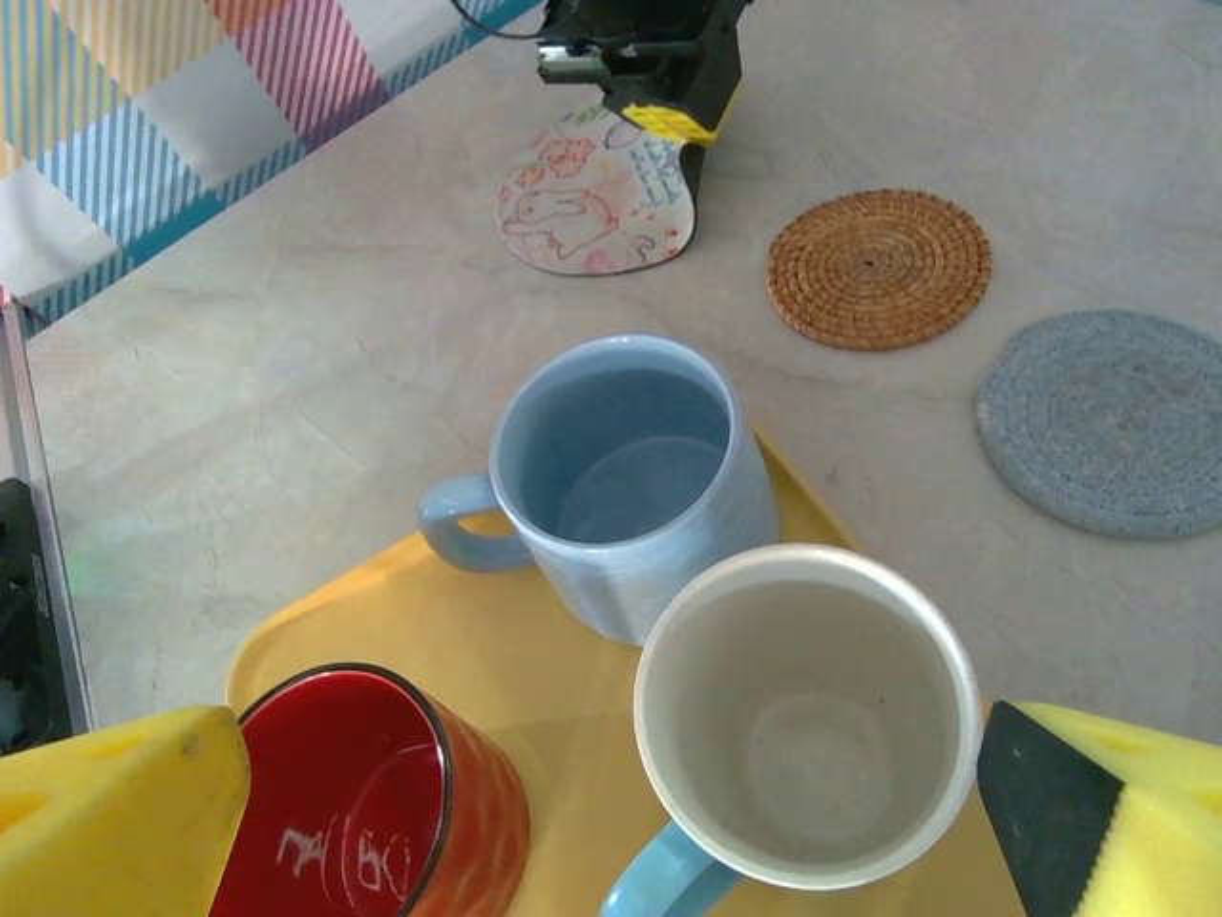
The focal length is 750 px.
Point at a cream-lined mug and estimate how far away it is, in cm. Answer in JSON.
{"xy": [802, 717], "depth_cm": 27.0}
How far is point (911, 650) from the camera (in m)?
0.200
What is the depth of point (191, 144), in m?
0.602
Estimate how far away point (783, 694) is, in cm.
27.1
